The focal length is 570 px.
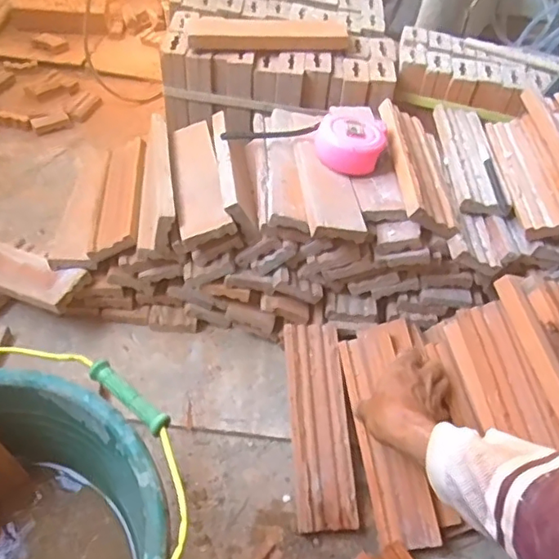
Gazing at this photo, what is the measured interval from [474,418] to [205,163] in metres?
0.436

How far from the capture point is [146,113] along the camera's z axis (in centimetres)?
109.5

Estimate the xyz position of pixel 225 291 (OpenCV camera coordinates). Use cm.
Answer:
(-6.7, 1.5, 70.8)

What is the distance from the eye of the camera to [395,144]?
2.332 ft

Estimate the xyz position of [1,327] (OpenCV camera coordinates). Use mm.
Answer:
(-354, 61, 730)

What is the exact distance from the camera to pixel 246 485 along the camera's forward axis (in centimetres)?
64.9

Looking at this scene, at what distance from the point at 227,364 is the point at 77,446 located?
0.279 m

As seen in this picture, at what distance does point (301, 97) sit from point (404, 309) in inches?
13.49

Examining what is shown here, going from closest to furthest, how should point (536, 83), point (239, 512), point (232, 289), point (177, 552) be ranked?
point (177, 552)
point (239, 512)
point (232, 289)
point (536, 83)

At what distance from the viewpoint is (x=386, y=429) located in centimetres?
55.0

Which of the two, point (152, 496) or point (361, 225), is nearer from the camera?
point (152, 496)

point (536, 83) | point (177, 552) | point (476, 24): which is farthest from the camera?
point (476, 24)

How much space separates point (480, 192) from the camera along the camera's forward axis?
2.345 ft

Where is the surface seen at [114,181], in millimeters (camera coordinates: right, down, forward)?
(-232, -138, 806)

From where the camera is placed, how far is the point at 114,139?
1.032 metres

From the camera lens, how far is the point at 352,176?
0.688 meters

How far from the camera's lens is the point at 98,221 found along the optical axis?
751 mm

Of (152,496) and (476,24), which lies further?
(476,24)

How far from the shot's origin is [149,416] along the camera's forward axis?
432mm

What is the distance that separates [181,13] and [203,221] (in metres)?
0.405

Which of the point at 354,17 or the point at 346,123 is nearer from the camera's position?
the point at 346,123

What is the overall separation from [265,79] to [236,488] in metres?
0.549

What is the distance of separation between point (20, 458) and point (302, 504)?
28.9 cm
